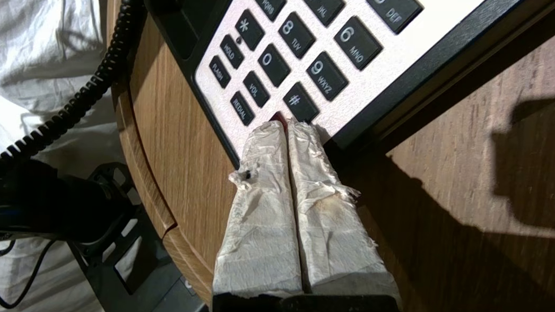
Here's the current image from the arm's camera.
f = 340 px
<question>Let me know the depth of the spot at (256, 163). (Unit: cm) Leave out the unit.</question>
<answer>10.4</answer>
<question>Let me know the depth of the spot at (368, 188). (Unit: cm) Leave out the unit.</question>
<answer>15.9</answer>
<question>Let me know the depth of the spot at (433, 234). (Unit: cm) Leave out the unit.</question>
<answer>14.4</answer>
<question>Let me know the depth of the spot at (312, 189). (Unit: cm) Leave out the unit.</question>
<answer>9.5</answer>
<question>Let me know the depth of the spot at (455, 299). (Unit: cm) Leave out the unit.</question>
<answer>14.1</answer>
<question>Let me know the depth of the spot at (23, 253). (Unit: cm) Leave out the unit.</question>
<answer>59.6</answer>
